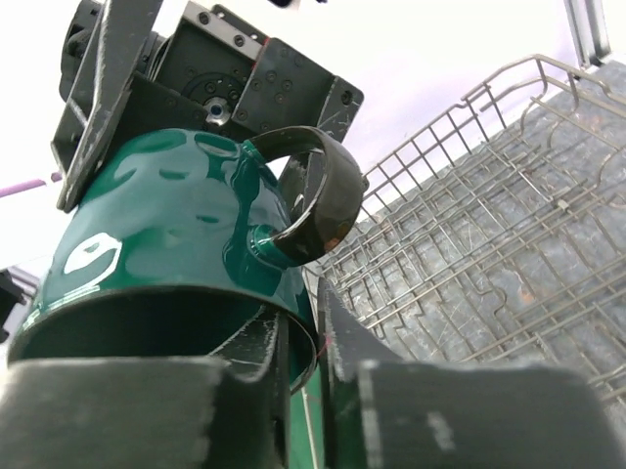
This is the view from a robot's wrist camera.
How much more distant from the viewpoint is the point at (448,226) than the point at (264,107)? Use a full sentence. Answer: Taking the point at (264,107) as the reference, the point at (448,226) is farther away by 31.8 cm.
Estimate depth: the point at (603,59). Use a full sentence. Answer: Looking through the camera, the point at (603,59) is about 54.4 cm away.
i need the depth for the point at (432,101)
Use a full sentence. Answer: Along the camera's viewing axis, the point at (432,101) is 60.0 cm out.
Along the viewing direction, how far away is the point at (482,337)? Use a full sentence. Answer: In this image, the depth of the point at (482,337) is roughly 41.4 cm.
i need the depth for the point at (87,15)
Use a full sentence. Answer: The point at (87,15) appears at a camera distance of 23.5 cm.
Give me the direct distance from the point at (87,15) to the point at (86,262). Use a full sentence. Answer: The estimated distance from the point at (86,262) to the point at (87,15) is 21.5 cm.
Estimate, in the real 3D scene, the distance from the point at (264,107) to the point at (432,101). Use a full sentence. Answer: The point at (432,101) lies at a distance from the point at (264,107) of about 46.8 cm.
